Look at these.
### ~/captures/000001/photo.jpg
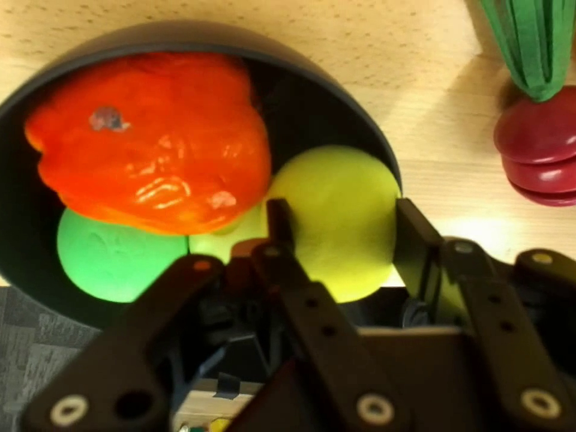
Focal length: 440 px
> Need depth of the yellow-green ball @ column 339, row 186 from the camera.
155mm.
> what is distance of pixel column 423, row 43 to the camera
200mm.
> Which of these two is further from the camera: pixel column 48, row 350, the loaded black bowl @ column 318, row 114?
Pixel column 48, row 350.
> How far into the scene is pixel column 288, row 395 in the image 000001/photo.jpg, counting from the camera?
78mm.
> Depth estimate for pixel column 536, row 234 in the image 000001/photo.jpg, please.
311mm.
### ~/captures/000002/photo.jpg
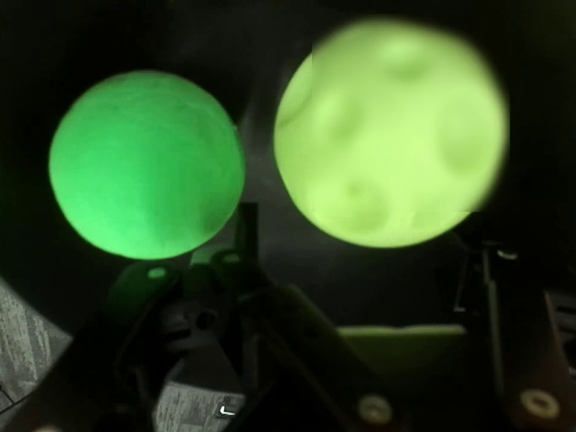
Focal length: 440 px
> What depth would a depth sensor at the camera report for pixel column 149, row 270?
115mm.
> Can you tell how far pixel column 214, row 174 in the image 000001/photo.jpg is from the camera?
149mm.
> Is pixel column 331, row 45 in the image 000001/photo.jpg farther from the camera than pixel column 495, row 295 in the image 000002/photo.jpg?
Yes.
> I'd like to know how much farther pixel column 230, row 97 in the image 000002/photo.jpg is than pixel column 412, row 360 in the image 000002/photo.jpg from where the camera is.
75mm.
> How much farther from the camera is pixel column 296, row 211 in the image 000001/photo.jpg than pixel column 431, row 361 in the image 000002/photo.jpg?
66mm.
